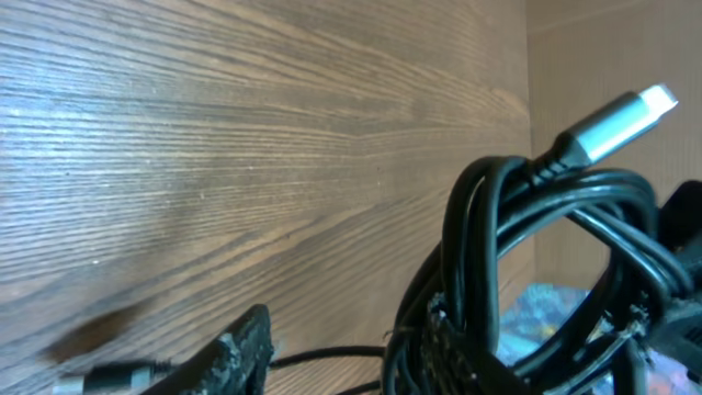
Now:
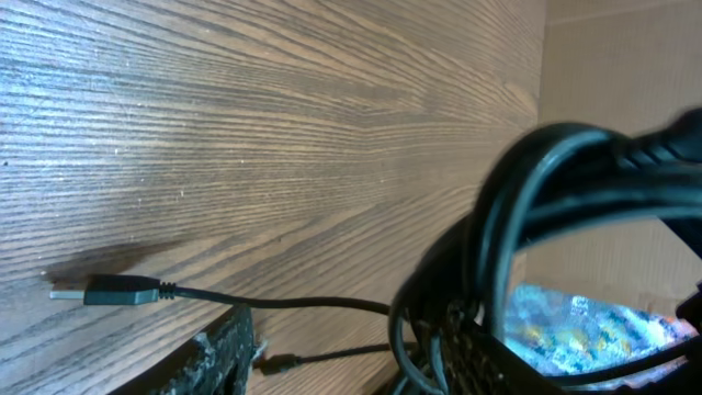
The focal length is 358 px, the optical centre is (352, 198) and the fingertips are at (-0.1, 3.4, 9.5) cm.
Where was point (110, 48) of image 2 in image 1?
[141, 80]
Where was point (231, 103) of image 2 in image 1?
[239, 119]
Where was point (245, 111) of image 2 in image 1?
[250, 125]
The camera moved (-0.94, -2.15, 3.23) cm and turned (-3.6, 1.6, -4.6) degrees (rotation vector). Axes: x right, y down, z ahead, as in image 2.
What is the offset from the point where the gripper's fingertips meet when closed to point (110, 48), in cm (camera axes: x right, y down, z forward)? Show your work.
Same point in image 1: (141, 80)
Lens distortion: small
With the camera's turn undone = (141, 80) rotated by (3.6, -1.6, 4.6) degrees = (133, 34)
Disparity in x = 133 - 110 = 23 px
Pixels from centre = 133 - 352 = -219 px
Depth = (focal length * move right - pixels from centre * move ahead) / disparity = (358 * (-0.94) - (-219) * 3.23) / 23 = (-336.52 - (-707.37)) / 23 = 370.85 / 23 = 16.1 cm
Right of the camera = (x - centre x) * depth / focal length = (110 - 352) * 16.1 / 358 = -10.9 cm
Down from the camera = (y - centre y) * depth / focal length = (48 - 198) * 16.1 / 358 = -6.7 cm
From the fingertips = (right, down, depth) - fingertips = (-10.9, -6.7, 16.1) - (-0.1, 3.4, 9.5) = (-10.8, -10.1, 6.6) cm
Would closing now pinch that exact spot? no
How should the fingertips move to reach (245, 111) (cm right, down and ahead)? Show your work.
Same point in image 1: (250, 125)
Lens distortion: small
With the camera's turn undone = (250, 125) rotated by (3.6, -1.6, 4.6) degrees = (245, 92)
Disparity in y = 92 - 111 = -19 px
Pixels from centre = 92 - 198 = -106 px
Depth = (focal length * move down - pixels from centre * move ahead) / disparity = (358 * (-2.15) - (-106) * 3.23) / (-19) = (-769.7 - (-342.38)) / (-19) = -427.32 / (-19) = 22.5 cm
Right of the camera = (x - centre x) * depth / focal length = (245 - 352) * 22.5 / 358 = -6.7 cm
Down from the camera = (y - centre y) * depth / focal length = (111 - 198) * 22.5 / 358 = -5.5 cm
From the fingertips = (right, down, depth) - fingertips = (-6.7, -5.5, 22.5) - (-0.1, 3.4, 9.5) = (-6.6, -8.9, 13.0) cm
Would closing now pinch that exact spot? no
